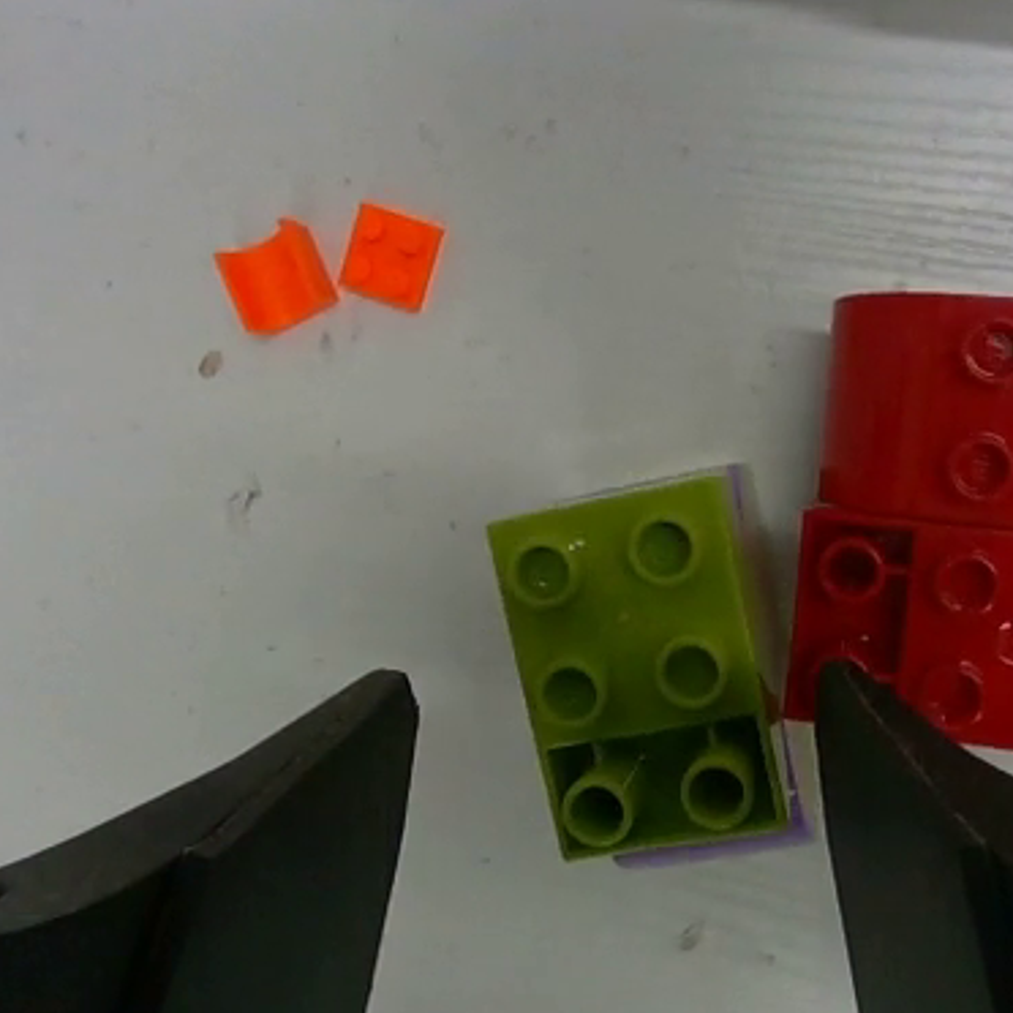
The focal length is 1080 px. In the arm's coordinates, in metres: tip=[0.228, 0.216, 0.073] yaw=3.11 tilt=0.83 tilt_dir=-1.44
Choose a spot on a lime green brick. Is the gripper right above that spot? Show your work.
Lime green brick: at (633, 638)
Where the gripper would land: (612, 688)
Error right in the image: about 0.004 m
Error up in the image: about 0.008 m
Image right, in the arm's axes = (cos(yaw), sin(yaw)) = (cos(3.11), sin(3.11)) = (-1.000, 0.032)
Image up, in the arm's axes = (-sin(yaw), cos(yaw)) = (-0.032, -1.000)
Move = error right * image right + error up * image up = 0.004 * (-1.000, 0.032) + 0.008 * (-0.032, -1.000) = (-0.004, -0.008) m
New position = tip + move = (0.228, 0.216) + (-0.004, -0.008) = (0.224, 0.208) m
Length of the move = sqrt((-0.004)^2 + (-0.008)^2) = 0.009 m
Lined up (within 0.02 m)? 0.009 < 0.02, so yes
